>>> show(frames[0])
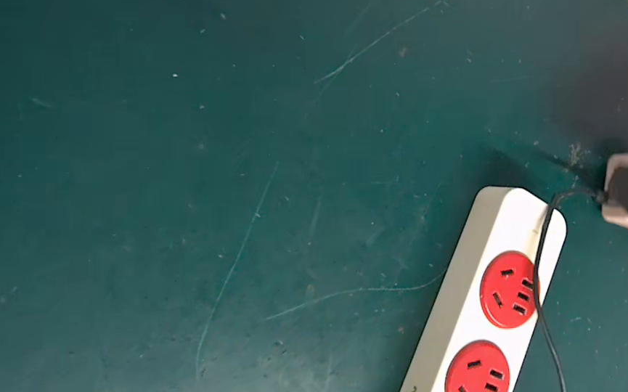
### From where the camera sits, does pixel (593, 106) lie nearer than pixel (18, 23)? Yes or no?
No

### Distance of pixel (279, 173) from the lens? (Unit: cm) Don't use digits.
Twenty-four centimetres

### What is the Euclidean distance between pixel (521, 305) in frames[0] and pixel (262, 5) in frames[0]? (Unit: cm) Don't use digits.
Eighteen centimetres

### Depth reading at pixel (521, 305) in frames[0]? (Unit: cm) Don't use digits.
Twenty-three centimetres

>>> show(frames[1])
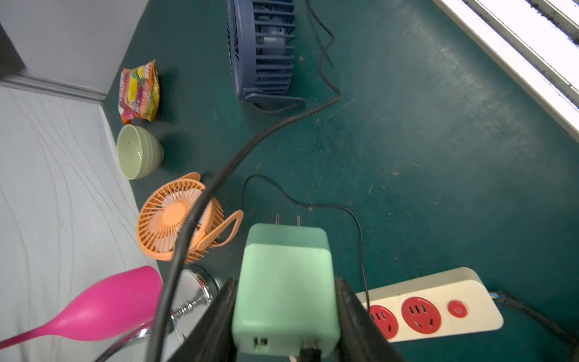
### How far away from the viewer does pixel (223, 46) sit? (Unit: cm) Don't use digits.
Thirty-nine centimetres

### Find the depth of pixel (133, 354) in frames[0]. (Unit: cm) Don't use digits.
Twenty-three centimetres

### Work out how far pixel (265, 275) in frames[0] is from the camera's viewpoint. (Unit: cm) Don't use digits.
Twenty-four centimetres

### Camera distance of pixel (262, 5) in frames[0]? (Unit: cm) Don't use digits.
Twenty-four centimetres

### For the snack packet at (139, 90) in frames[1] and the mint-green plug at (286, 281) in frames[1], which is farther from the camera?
The snack packet

